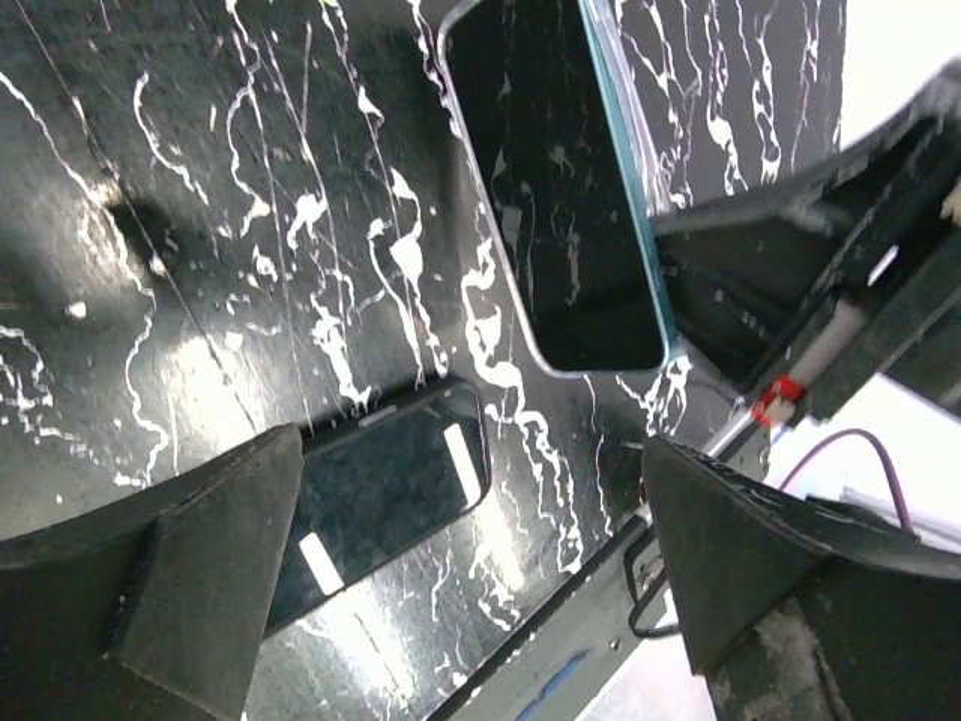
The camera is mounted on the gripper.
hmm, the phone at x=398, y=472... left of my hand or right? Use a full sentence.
To line up with the phone at x=398, y=472, the gripper must shift left.
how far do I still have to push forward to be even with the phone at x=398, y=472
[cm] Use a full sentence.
The fingertips would draw even with the phone at x=398, y=472 after a forward move of 5.2 cm.
